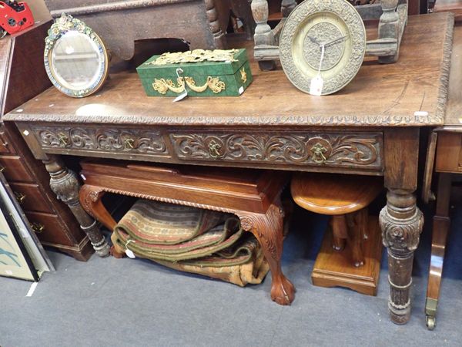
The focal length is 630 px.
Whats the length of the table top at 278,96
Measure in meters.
~1.21 metres
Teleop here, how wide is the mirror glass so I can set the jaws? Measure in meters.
~0.17 metres
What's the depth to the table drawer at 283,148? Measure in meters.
~1.68 metres
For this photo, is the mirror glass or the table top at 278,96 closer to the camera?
the table top
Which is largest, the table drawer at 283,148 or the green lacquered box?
the table drawer
